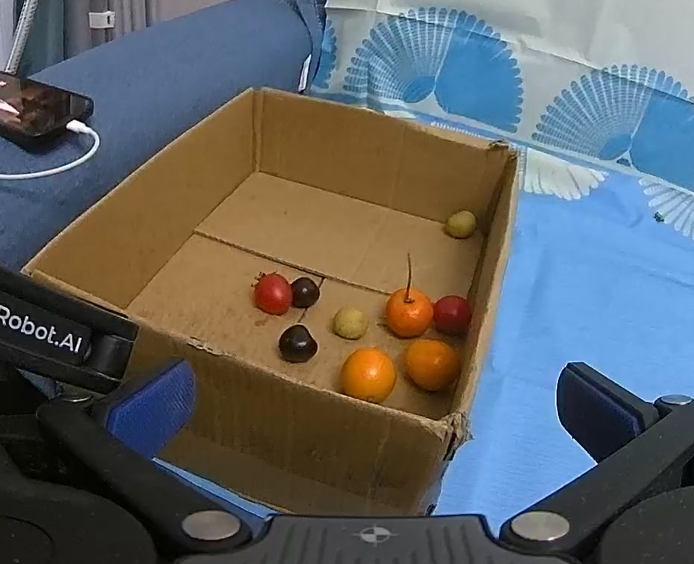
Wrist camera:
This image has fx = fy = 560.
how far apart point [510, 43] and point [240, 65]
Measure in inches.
14.8 in
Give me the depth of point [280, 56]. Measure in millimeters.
701 mm
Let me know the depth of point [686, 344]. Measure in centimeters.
48.6 cm
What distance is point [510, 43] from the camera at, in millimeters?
709 mm
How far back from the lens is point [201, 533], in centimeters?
5.9 cm
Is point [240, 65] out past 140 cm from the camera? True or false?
false
